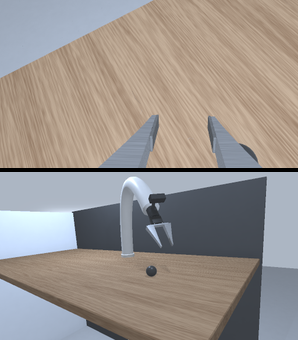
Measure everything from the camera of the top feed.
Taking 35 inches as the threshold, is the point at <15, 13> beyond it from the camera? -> Yes
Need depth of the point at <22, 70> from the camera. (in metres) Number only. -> 0.380
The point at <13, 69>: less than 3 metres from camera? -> Yes
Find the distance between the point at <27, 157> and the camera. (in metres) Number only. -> 0.315
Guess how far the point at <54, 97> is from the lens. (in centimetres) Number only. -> 34.5
